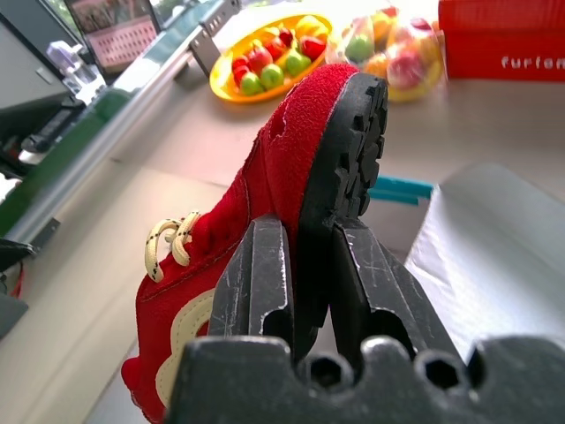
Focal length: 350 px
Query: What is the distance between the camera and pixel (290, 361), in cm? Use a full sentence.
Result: From where the picture was taken, pixel (290, 361) is about 5.1 cm away.
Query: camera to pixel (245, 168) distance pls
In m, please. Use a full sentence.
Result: The camera is separated from pixel (245, 168) by 0.120 m.
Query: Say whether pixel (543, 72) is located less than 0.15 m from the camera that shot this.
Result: no
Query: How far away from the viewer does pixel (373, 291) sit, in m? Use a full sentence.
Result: Relative to the camera, pixel (373, 291) sits at a depth of 0.064 m.
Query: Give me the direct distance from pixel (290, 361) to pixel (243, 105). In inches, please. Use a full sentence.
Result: Between pixel (290, 361) and pixel (243, 105), the distance is 16.0 in.
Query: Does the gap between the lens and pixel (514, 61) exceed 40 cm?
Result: no
